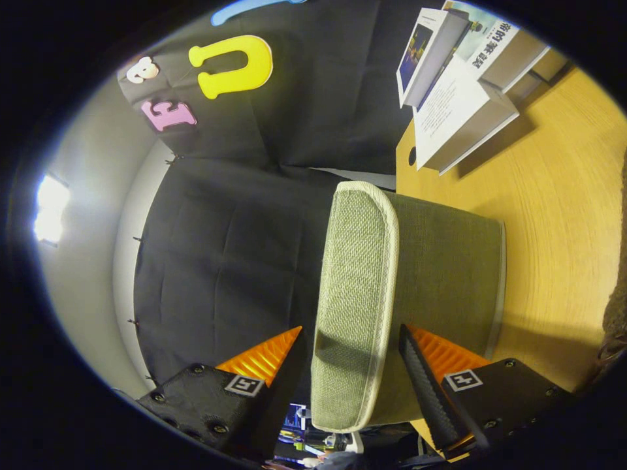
In this photo, of the spot at (376, 344) and the spot at (347, 175), the one closer to the camera is the spot at (376, 344).
Between the green fabric storage box @ (411, 287) and the spot at (294, 324), the one closer to the camera is the green fabric storage box @ (411, 287).
From the viewpoint of this photo, the spot at (389, 282) is 114 millimetres away.
Depth comparison of the spot at (373, 161) and the spot at (281, 207): the farther is the spot at (281, 207).
